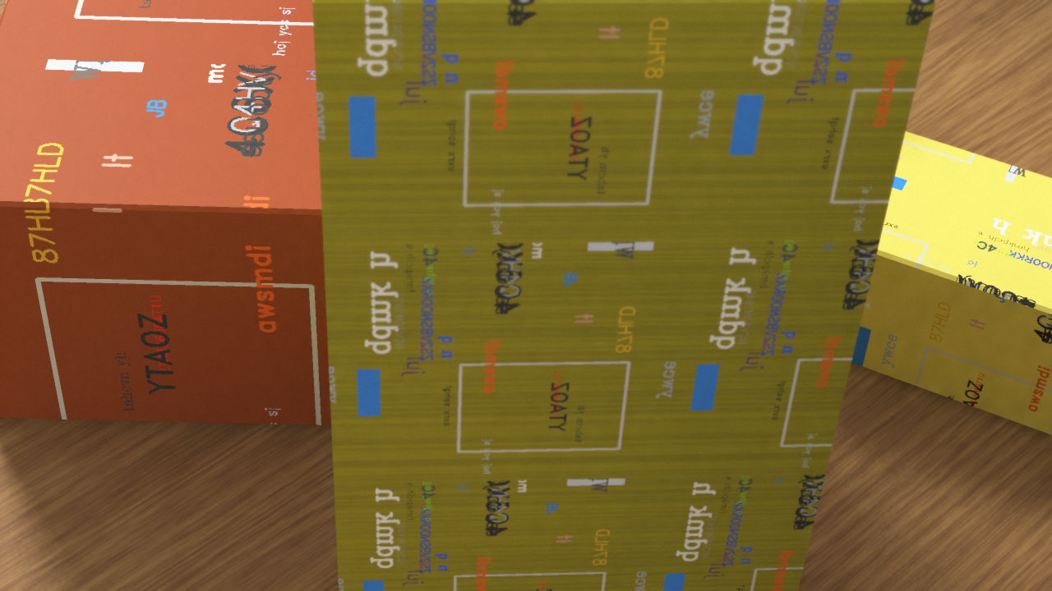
Prompt: Looking at this photo, is point <845, 186> farther from the camera than point <302, 22>?
Response: No

Prompt: Point <246, 81> or point <464, 364>: which one is nearer the camera?
Response: Point <464, 364>

Prompt: Which is the more distant of point <383, 519> and point <172, 313>?
Response: Point <172, 313>

Prompt: Camera-to-point <101, 165> range? Say it as you would aloud.
Response: Thirty-eight centimetres

Prompt: Estimate, in the real 3D scene, the distance from point <302, 22> to point <845, 186>. Say it as you would aloud.
Response: Eighteen centimetres

